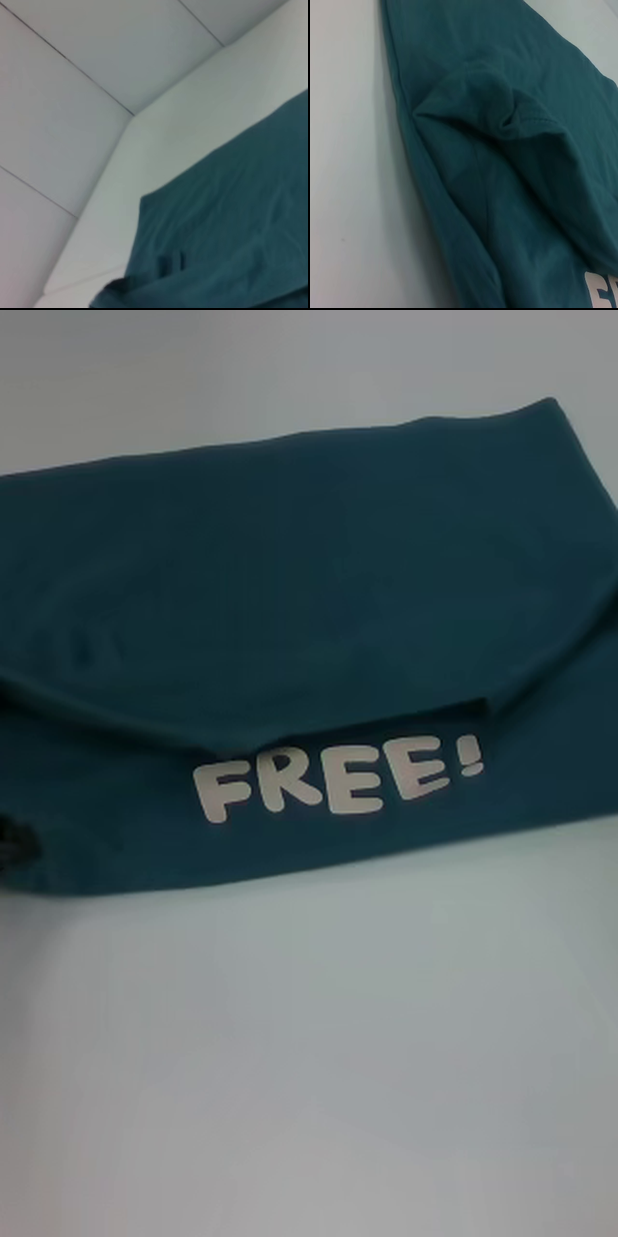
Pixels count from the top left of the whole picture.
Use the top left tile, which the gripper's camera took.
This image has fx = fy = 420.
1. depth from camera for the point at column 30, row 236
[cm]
About 103.4 centimeters.
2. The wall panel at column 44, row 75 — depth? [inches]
About 46.9 inches.
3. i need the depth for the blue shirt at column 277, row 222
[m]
About 0.470 meters.
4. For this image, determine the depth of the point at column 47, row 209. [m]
About 1.083 meters.
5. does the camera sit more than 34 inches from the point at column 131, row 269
No.
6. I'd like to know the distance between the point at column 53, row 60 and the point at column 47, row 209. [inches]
About 16.9 inches.
